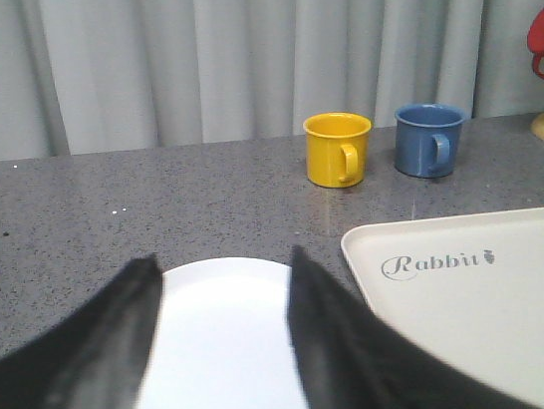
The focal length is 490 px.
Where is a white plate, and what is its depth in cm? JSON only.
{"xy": [221, 373], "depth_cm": 34.6}
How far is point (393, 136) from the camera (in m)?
0.706
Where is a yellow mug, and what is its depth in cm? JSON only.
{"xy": [343, 164], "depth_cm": 55.9}
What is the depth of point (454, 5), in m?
0.682
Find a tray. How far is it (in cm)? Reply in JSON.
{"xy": [456, 282], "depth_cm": 40.7}
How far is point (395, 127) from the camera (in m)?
0.736
